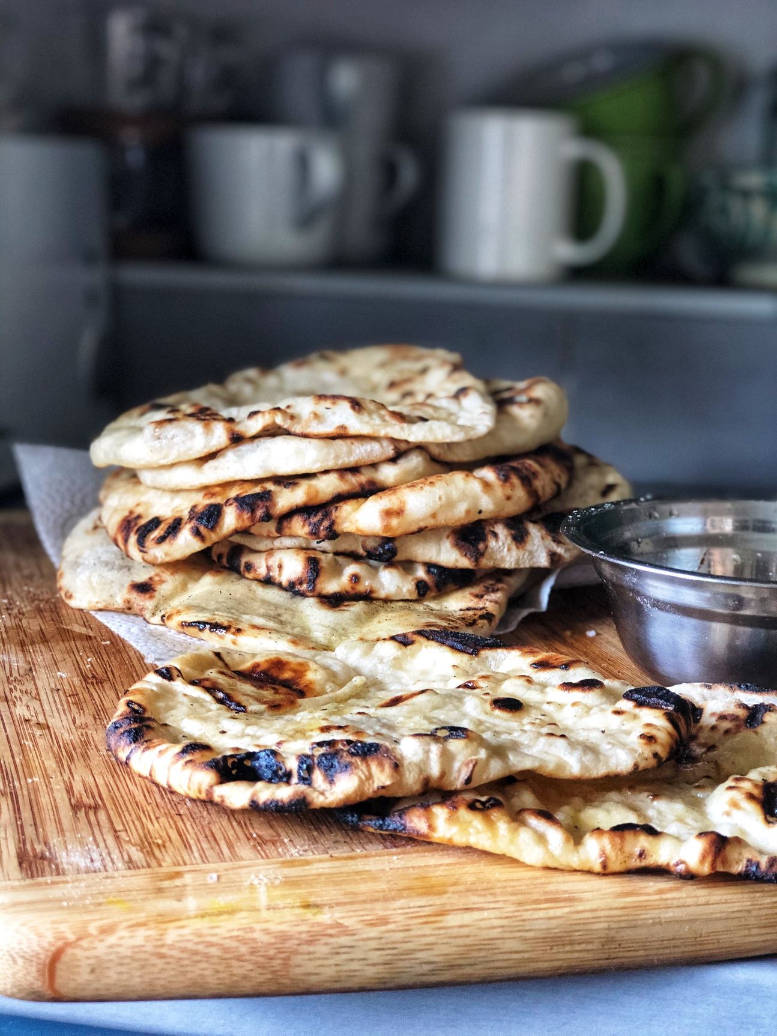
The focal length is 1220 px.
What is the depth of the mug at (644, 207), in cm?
75.4
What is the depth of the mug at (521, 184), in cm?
71.2
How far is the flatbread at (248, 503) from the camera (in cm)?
34.5
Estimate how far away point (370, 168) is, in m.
0.765
